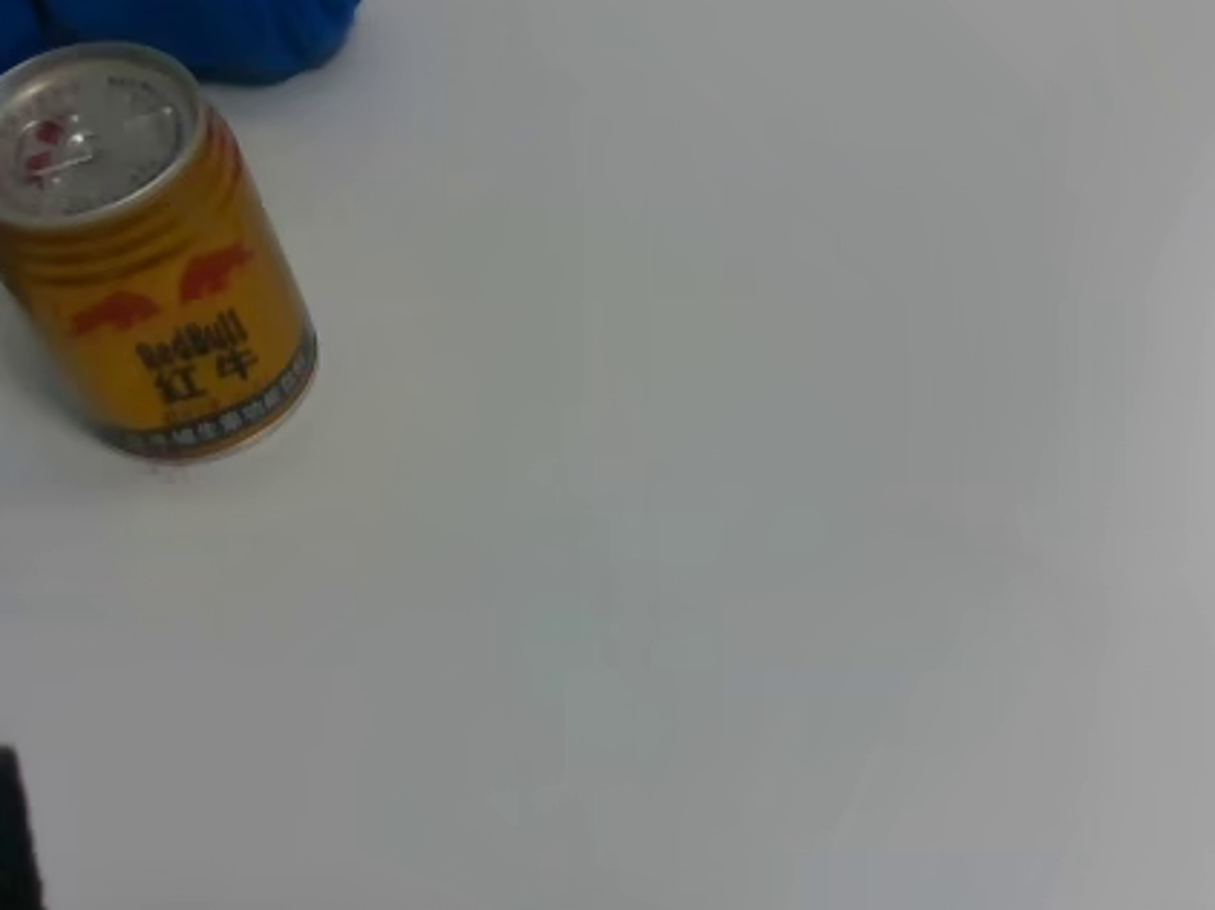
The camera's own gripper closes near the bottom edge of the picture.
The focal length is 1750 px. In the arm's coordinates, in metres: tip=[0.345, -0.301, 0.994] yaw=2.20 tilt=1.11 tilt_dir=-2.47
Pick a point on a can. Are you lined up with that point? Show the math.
Can: pixel (139, 251)
Where the gripper would land if lowered vertically: below the image
Error right in the image ≈ -0.143 m
Error up in the image ≈ 0.250 m
Image right, in the arm's axes = (cos(yaw), sin(yaw)) = (cos(2.20), sin(2.20)) = (-0.589, 0.808)
Image up, in the arm's axes = (-sin(yaw), cos(yaw)) = (-0.808, -0.589)
Move = error right * image right + error up * image up = -0.143 * (-0.589, 0.808) + 0.250 * (-0.808, -0.589) = (-0.118, -0.263) m
Target = tip + move = (0.345, -0.301) + (-0.118, -0.263) = (0.227, -0.564) m
Length of the move = sqrt((-0.118)^2 + (-0.263)^2) = 0.288 m
Lined up (within 0.02 m)? 0.288 >= 0.02, so no
